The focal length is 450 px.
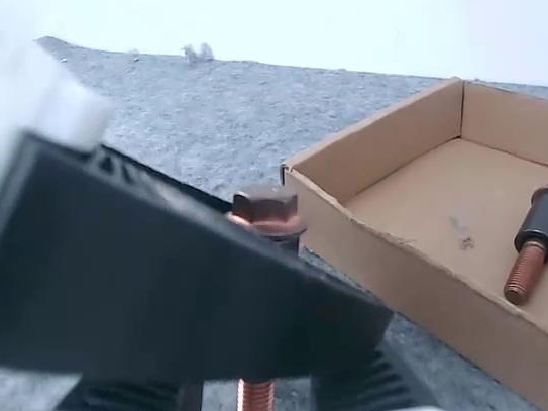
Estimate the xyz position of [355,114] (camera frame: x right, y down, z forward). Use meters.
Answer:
(0.065, -0.072, 0.356)

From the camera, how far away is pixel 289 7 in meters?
0.441

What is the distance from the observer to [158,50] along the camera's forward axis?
0.556 meters

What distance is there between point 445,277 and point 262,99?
287 millimetres

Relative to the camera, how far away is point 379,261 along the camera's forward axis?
0.174 meters

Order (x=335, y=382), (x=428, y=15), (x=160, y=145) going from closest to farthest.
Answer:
1. (x=335, y=382)
2. (x=160, y=145)
3. (x=428, y=15)

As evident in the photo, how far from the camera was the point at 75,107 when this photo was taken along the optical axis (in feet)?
0.179

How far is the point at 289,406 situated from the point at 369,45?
0.351 meters

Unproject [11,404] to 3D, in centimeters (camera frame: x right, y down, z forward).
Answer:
(-9.6, 7.3, 17.2)

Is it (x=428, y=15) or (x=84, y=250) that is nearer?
(x=84, y=250)

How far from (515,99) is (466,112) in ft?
0.102

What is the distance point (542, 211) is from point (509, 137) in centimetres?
8.2

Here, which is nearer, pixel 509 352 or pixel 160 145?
pixel 509 352

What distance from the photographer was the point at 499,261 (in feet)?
0.665

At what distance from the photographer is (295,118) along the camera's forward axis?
36.1 centimetres

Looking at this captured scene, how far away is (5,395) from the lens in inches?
6.92

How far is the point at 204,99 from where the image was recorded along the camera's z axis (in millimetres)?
416

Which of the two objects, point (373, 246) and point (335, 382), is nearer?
point (335, 382)

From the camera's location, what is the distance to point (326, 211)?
7.38 inches

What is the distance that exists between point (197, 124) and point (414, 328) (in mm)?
251

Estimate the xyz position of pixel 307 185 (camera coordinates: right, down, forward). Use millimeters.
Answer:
(14, -9, 193)

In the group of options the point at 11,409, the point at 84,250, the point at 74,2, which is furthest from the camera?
the point at 74,2

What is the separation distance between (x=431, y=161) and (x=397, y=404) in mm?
217
